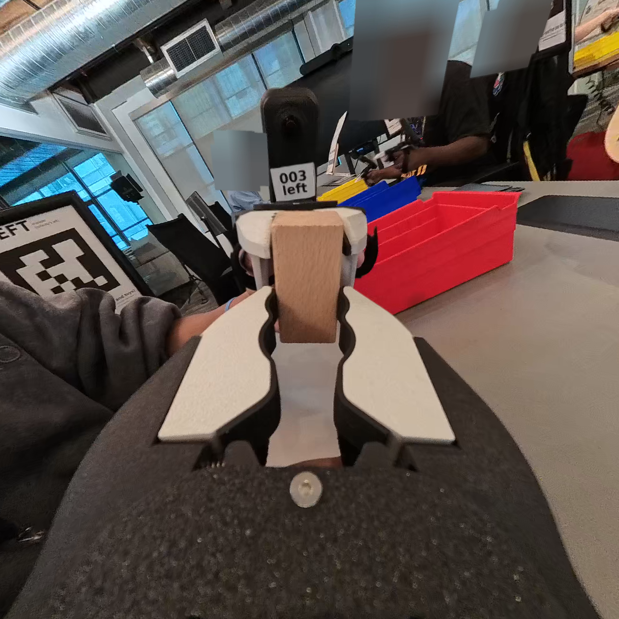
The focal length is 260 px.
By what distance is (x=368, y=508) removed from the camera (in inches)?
1.84

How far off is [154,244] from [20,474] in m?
5.030

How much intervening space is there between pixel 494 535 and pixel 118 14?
3905 mm

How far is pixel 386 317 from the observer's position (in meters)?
0.104

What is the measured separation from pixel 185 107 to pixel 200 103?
0.823 ft

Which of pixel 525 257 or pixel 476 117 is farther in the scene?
pixel 476 117

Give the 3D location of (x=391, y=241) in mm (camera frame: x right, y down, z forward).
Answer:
(176, -146, 560)

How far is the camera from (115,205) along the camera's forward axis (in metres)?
4.363

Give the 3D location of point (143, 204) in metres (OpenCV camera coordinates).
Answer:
(-2.885, -1.831, 4.516)

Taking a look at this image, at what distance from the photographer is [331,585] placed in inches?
1.52

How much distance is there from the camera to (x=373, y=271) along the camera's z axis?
0.369 m

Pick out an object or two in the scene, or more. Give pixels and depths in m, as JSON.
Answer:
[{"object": "yellow bin", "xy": [341, 191], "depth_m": 1.373}, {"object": "blue bin", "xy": [385, 194], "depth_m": 0.937}, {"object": "red bin", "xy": [435, 247], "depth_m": 0.368}]

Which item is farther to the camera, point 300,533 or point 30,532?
point 30,532

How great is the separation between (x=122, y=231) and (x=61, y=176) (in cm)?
101.9

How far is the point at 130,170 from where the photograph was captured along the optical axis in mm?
4321

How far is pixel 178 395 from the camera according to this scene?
7.1 cm

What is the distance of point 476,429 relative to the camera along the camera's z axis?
0.210 feet

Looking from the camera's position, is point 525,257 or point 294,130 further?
point 525,257
